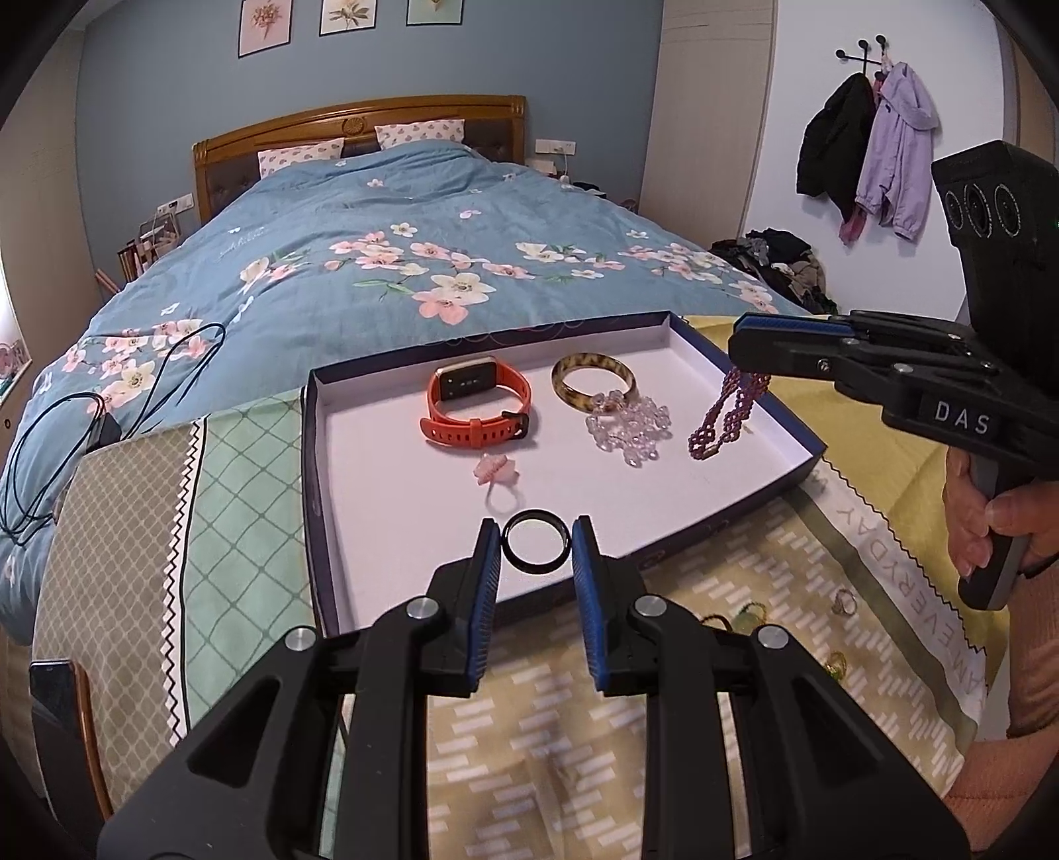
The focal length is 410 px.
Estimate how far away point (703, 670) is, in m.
0.06
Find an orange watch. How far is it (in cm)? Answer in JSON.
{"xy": [480, 374], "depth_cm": 26.7}
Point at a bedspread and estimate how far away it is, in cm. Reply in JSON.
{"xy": [417, 243], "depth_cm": 72.9}
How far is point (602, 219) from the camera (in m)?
1.04
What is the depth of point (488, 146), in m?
1.75
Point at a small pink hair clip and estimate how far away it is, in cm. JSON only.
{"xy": [494, 467], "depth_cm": 22.4}
